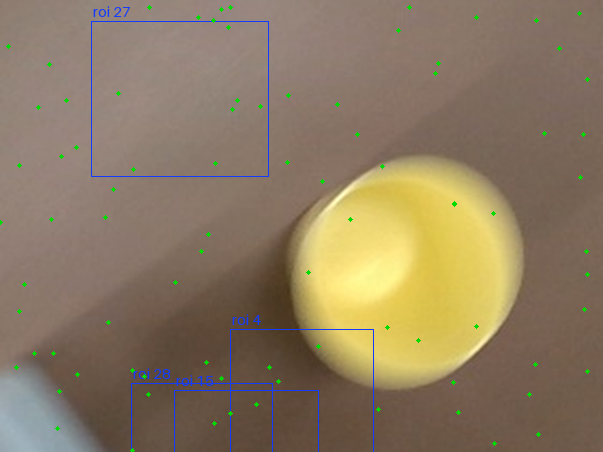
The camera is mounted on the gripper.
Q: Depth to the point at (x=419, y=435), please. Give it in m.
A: 0.397 metres
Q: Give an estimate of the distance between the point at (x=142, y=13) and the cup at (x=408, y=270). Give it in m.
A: 0.165 metres
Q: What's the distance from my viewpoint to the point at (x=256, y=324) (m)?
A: 0.378 metres
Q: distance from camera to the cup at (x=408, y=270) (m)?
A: 0.384 metres
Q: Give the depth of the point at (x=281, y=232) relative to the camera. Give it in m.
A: 0.375 metres
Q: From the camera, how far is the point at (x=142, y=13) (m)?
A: 0.354 metres
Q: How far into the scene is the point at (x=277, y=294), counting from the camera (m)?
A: 0.379 metres
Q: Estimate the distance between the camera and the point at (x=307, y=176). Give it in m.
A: 0.374 metres
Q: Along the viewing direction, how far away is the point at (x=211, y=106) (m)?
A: 0.363 metres
